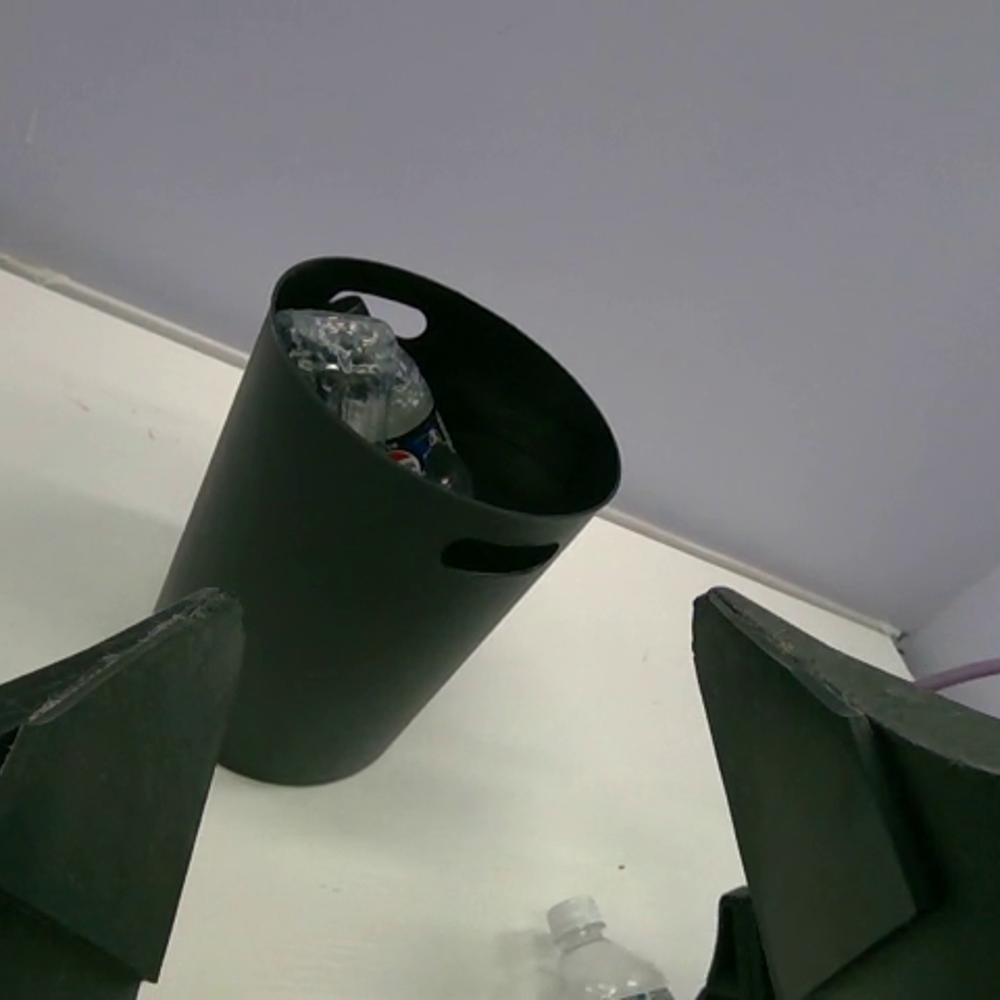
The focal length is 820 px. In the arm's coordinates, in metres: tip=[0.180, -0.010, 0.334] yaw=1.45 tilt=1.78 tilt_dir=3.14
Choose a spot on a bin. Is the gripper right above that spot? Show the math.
Bin: at (371, 573)
Spot straight below the gripper: below the picture
Error right in the picture: about 0.023 m
Error up in the picture: about 0.160 m
Picture right, in the arm's axes = (cos(yaw), sin(yaw)) = (cos(1.45), sin(1.45)) = (0.121, 0.993)
Picture up, in the arm's axes = (-sin(yaw), cos(yaw)) = (-0.993, 0.121)
Move = error right * picture right + error up * picture up = 0.023 * (0.121, 0.993) + 0.160 * (-0.993, 0.121) = (-0.156, 0.042) m
Goal = tip + move = (0.180, -0.010) + (-0.156, 0.042) = (0.024, 0.032) m
Distance to move = sqrt((-0.156)^2 + 0.042^2) = 0.162 m
Lined up (within 0.02 m)? 0.162 >= 0.02, so no
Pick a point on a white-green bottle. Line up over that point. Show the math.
White-green bottle: at (598, 969)
Spot straight below the gripper: below the picture
Error right in the picture: about 0.265 m
Error up in the picture: about 0.117 m
Picture right, in the arm's axes = (cos(yaw), sin(yaw)) = (cos(1.45), sin(1.45)) = (0.121, 0.993)
Picture up, in the arm's axes = (-sin(yaw), cos(yaw)) = (-0.993, 0.121)
Move = error right * picture right + error up * picture up = 0.265 * (0.121, 0.993) + 0.117 * (-0.993, 0.121) = (-0.084, 0.277) m
Goal = tip + move = (0.180, -0.010) + (-0.084, 0.277) = (0.096, 0.267) m
Distance to move = sqrt((-0.084)^2 + 0.277^2) = 0.289 m
Lined up before the move (within 0.02 m)? 0.289 >= 0.02, so no
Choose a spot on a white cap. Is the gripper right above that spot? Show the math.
White cap: at (573, 915)
Spot straight below the gripper: below the picture
Error right in the picture: about 0.243 m
Error up in the picture: about 0.141 m
Picture right, in the arm's axes = (cos(yaw), sin(yaw)) = (cos(1.45), sin(1.45)) = (0.121, 0.993)
Picture up, in the arm's axes = (-sin(yaw), cos(yaw)) = (-0.993, 0.121)
Move = error right * picture right + error up * picture up = 0.243 * (0.121, 0.993) + 0.141 * (-0.993, 0.121) = (-0.111, 0.258) m
Goal = tip + move = (0.180, -0.010) + (-0.111, 0.258) = (0.069, 0.248) m
Distance to move = sqrt((-0.111)^2 + 0.258^2) = 0.281 m
Lined up (within 0.02 m)? 0.281 >= 0.02, so no
